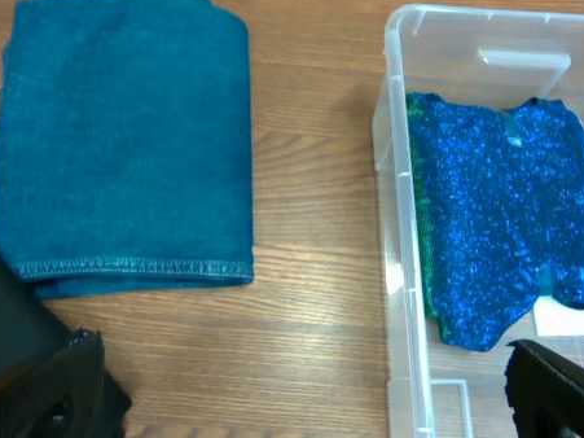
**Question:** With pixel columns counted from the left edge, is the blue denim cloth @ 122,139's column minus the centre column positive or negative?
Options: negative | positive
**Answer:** negative

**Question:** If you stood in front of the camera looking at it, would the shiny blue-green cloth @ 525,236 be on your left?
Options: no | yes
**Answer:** yes

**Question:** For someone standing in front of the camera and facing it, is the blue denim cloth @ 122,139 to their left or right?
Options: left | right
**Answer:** right

